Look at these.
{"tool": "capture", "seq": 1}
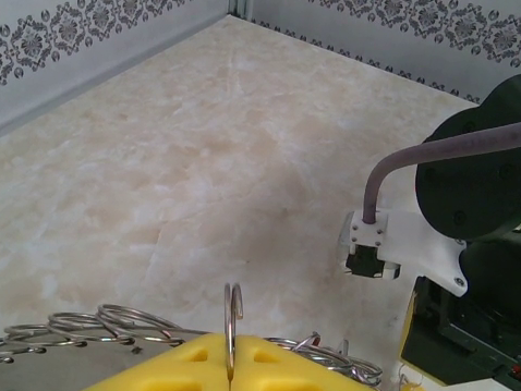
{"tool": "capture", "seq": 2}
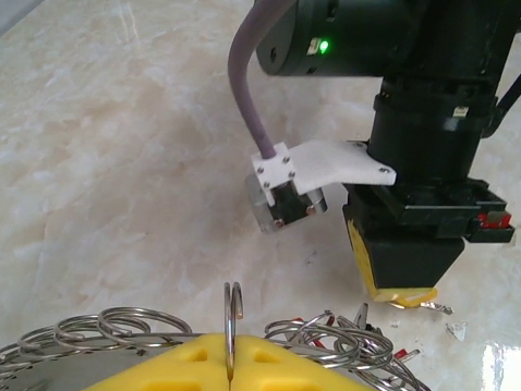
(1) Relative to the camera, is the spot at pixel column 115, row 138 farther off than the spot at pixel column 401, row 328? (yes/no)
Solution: Yes.
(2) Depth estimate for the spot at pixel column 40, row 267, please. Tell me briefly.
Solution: It's roughly 13.6 inches from the lens.
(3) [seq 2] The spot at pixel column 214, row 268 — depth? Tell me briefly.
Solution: Maybe 13.6 inches.
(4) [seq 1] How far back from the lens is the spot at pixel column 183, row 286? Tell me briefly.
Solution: Roughly 15.3 inches.
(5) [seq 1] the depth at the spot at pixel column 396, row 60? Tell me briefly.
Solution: 31.0 inches, roughly.
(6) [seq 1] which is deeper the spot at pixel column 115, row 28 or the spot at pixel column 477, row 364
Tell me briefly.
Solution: That would be the spot at pixel column 115, row 28.
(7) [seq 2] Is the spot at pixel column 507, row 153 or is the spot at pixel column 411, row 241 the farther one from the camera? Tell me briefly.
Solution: The farther one is the spot at pixel column 507, row 153.
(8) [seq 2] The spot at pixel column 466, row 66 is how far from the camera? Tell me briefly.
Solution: 8.2 inches.
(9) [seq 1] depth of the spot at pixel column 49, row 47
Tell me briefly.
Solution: It's roughly 22.0 inches from the lens.
